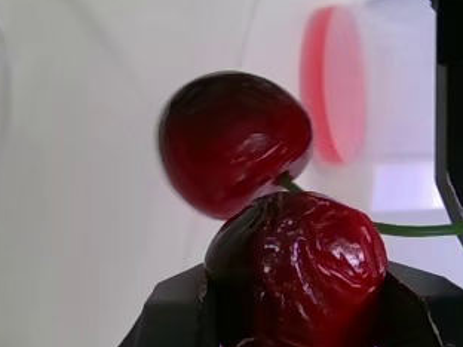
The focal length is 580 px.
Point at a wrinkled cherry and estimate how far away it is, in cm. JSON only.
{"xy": [233, 132], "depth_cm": 10.8}
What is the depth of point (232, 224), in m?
0.092
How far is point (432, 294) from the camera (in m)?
0.080
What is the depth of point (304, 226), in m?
0.085
